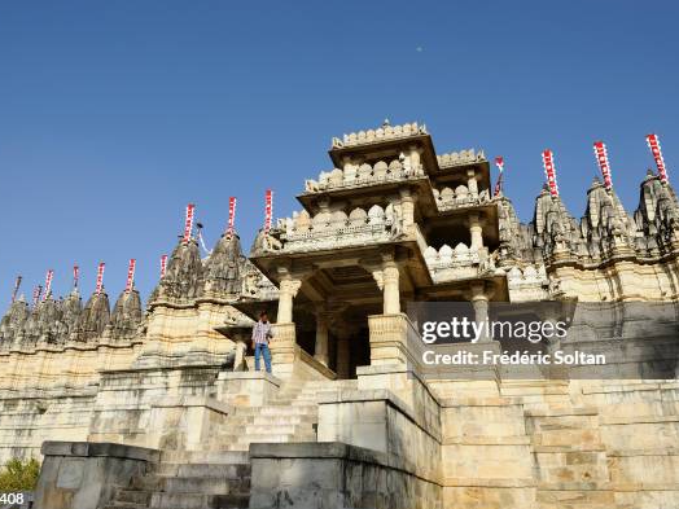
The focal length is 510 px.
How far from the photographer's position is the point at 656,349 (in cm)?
2726

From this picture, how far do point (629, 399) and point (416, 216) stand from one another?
11.8 metres

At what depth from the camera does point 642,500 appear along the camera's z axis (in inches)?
552

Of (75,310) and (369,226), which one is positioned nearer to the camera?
(369,226)

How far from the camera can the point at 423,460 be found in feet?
37.0

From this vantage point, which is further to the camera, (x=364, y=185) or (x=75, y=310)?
(x=75, y=310)

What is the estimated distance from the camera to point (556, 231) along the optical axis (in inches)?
1354

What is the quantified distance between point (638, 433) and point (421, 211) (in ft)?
39.6

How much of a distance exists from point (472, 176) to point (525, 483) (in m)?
15.6

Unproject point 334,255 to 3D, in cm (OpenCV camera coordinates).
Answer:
(-16, 4, 1759)

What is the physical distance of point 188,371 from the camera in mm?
31541

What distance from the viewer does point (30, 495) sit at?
384 inches

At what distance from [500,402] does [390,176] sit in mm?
11079

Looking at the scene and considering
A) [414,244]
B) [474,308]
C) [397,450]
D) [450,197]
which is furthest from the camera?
[450,197]

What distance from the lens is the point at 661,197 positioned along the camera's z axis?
34.3 m

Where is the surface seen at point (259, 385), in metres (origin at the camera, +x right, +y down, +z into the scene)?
(-2.11, 3.46, 13.39)

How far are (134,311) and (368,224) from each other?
37.3 m

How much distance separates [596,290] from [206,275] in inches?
1051

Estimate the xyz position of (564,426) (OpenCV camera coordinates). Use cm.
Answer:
(625, 479, 1413)

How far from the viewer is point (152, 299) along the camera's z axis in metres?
38.5

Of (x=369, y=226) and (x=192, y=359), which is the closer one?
(x=369, y=226)

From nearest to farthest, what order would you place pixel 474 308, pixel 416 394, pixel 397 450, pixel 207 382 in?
1. pixel 397 450
2. pixel 416 394
3. pixel 474 308
4. pixel 207 382

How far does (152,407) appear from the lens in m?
11.3
